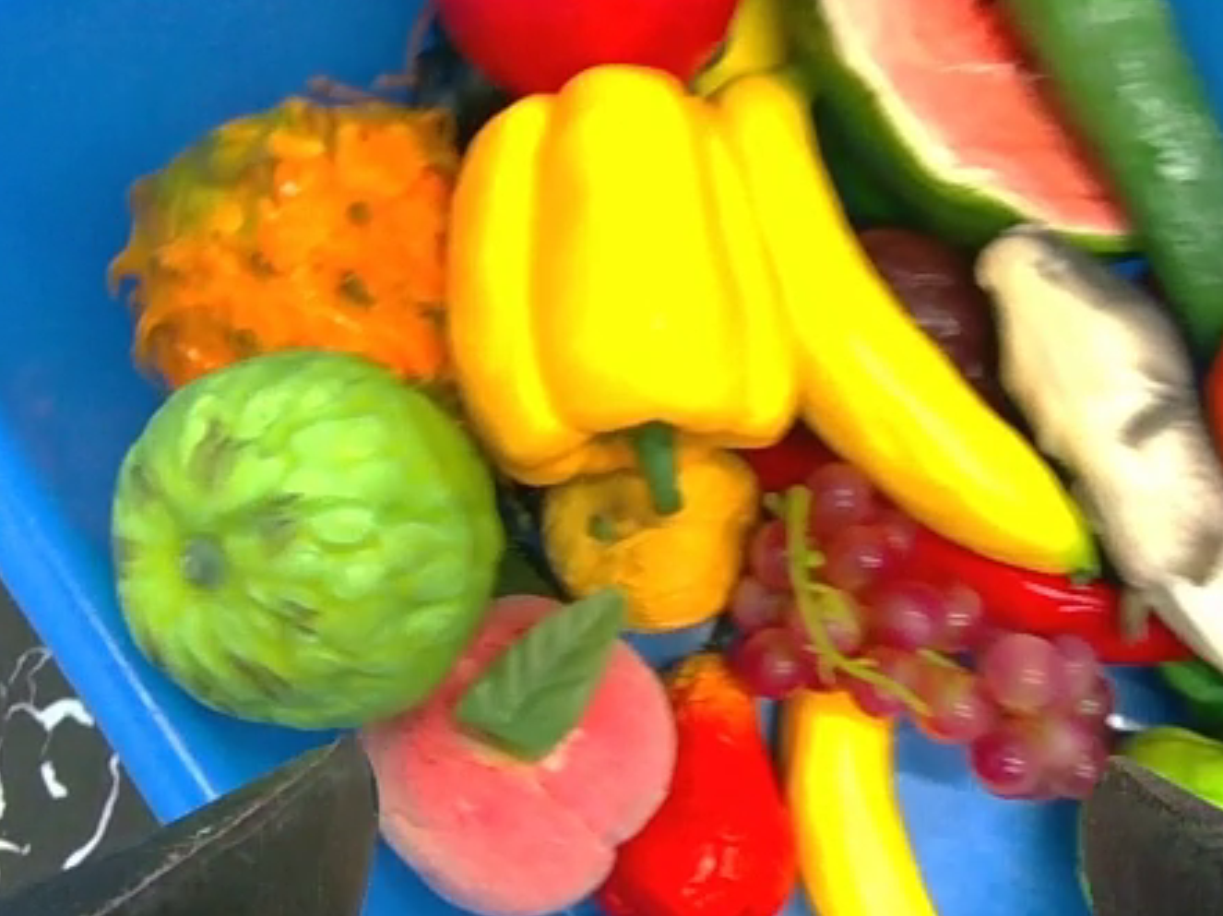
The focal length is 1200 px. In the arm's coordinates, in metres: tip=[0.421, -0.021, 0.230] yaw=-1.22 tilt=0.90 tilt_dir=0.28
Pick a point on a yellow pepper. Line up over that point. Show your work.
Yellow pepper: at (618, 314)
Going straight down, the gripper lands at: (688, 710)
Gap right in the image ≈ -0.015 m
Gap up in the image ≈ 0.081 m
Image right, in the arm's axes = (cos(yaw), sin(yaw)) = (cos(-1.22), sin(-1.22)) = (0.344, -0.939)
Image up, in the arm's axes = (-sin(yaw), cos(yaw)) = (0.939, 0.344)
Move = gap right × image right + gap up × image up = -0.015 × (0.344, -0.939) + 0.081 × (0.939, 0.344) = (0.071, 0.042) m
Goal = tip + move = (0.421, -0.021) + (0.071, 0.042) = (0.492, 0.021) m
Distance to move = √(0.071² + 0.042²) = 0.082 m
Lined up already (within 0.02 m)? 0.082 ≥ 0.02, so no
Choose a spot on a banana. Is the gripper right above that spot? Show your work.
Banana: at (861, 881)
Going straight down, the gripper lands at: (688, 710)
Gap right in the image ≈ 0.048 m
Gap up in the image ≈ -0.047 m
Image right, in the arm's axes = (cos(yaw), sin(yaw)) = (cos(-1.22), sin(-1.22)) = (0.344, -0.939)
Image up, in the arm's axes = (-sin(yaw), cos(yaw)) = (0.939, 0.344)
Move = gap right × image right + gap up × image up = 0.048 × (0.344, -0.939) + (-0.047) × (0.939, 0.344) = (-0.028, -0.061) m
Goal = tip + move = (0.421, -0.021) + (-0.028, -0.061) = (0.393, -0.082) m
Distance to move = √((-0.028)² + (-0.061)²) = 0.067 m
Lined up (within 0.02 m)? 0.067 ≥ 0.02, so no
